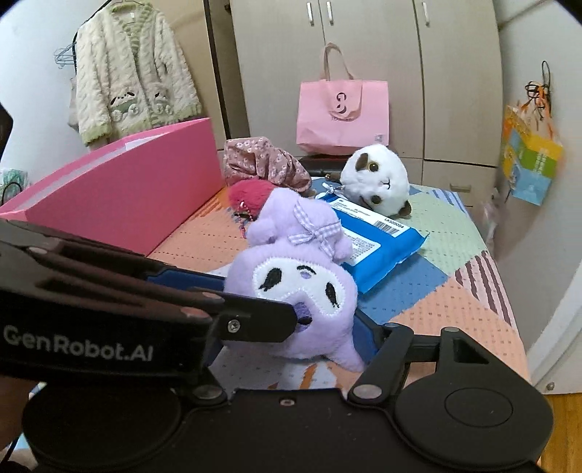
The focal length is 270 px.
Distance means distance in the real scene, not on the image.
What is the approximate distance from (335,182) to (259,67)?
82.8cm

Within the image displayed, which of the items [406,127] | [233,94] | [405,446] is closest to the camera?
[405,446]

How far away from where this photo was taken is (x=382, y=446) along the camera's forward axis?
0.04 metres

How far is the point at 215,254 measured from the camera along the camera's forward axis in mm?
249

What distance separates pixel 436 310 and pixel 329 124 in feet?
2.68

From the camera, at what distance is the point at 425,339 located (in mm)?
91

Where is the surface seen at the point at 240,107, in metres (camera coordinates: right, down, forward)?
(-0.198, -0.618, 1.036)

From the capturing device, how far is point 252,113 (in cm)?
99.8

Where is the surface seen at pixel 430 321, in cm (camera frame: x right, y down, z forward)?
(9.3, 4.5, 15.4)

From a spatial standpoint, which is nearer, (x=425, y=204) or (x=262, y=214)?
(x=262, y=214)

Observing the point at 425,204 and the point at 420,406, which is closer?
the point at 420,406

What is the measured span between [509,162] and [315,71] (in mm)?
736

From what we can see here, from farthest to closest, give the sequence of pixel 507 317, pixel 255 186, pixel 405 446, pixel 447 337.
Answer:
pixel 255 186
pixel 507 317
pixel 447 337
pixel 405 446

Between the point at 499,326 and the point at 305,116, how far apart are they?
0.89m

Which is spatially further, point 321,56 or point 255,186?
point 321,56

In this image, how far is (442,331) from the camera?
0.294ft

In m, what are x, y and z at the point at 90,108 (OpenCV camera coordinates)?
(-0.702, -0.513, 0.679)

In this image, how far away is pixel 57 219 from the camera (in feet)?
0.50

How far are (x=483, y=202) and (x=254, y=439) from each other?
46.00 inches

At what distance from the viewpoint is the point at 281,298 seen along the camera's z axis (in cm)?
12.1

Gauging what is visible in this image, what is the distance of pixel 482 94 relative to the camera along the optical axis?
0.69 meters

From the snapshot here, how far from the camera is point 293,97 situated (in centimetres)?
91.7

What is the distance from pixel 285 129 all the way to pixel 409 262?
94.2 cm
